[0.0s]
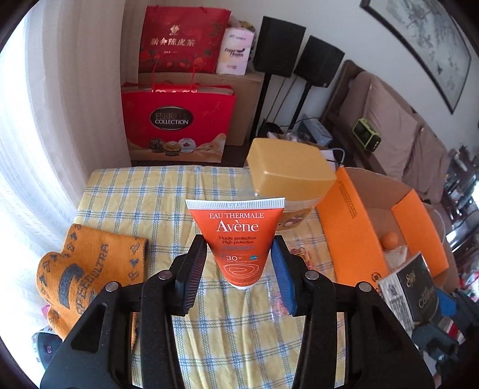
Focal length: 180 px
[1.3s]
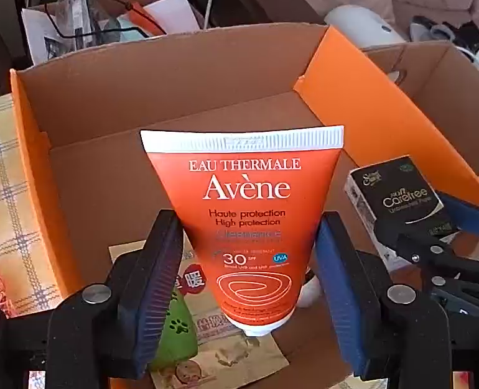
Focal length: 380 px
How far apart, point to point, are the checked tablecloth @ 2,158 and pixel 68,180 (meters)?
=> 0.068 m
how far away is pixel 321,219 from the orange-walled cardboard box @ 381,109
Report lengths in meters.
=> 0.255 m
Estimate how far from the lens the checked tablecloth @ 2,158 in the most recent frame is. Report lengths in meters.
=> 0.288 m
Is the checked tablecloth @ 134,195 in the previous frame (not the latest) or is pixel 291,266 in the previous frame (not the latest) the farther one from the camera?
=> The checked tablecloth @ 134,195 in the previous frame (not the latest)
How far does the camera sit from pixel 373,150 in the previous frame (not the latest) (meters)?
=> 0.616 m
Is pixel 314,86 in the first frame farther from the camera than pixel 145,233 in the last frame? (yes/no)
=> Yes
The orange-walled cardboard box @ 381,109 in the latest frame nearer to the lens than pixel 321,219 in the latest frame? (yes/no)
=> No
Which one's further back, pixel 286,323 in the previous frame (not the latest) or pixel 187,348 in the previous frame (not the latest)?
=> Pixel 286,323 in the previous frame (not the latest)
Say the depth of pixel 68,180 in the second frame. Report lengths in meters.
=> 0.292 m
